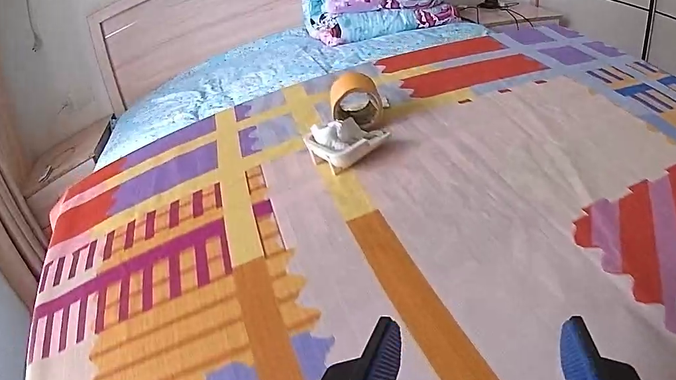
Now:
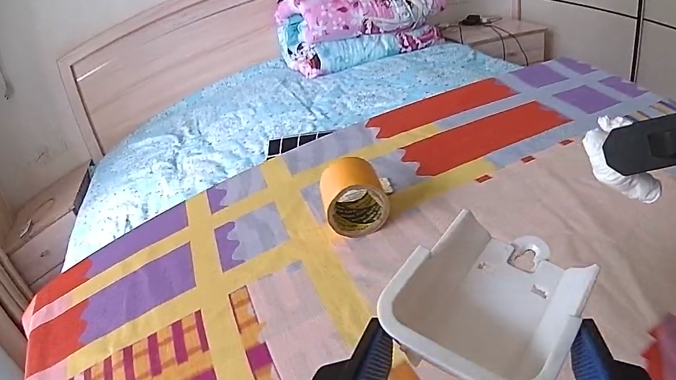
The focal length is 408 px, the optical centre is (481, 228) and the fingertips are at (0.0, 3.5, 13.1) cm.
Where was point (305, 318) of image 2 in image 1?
[304, 182]
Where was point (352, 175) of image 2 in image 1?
[356, 82]
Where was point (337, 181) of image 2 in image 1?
[343, 85]
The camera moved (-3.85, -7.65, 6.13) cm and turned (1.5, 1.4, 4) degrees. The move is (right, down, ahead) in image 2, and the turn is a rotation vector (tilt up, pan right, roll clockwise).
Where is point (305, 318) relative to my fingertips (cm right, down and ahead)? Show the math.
In image 1: (304, 182)
Lens distortion: too large to triangulate
Estimated depth ≈ 24.1 cm
Right of the camera ≈ -11.3 cm
Down from the camera ≈ 5.8 cm
From the fingertips = (right, down, depth) − fingertips = (-11.3, 5.8, 24.1) − (0.0, 3.5, 13.1) = (-11.3, 2.3, 11.0) cm
Between the fingers? no
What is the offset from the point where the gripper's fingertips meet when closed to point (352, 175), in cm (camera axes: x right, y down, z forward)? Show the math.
In image 1: (356, 82)
Lens distortion: too large to triangulate
Estimated depth ≈ 27.6 cm
Right of the camera ≈ -9.1 cm
Down from the camera ≈ -3.7 cm
From the fingertips = (right, down, depth) − fingertips = (-9.1, -3.7, 27.6) − (0.0, 3.5, 13.1) = (-9.1, -7.2, 14.5) cm
Between the fingers? no
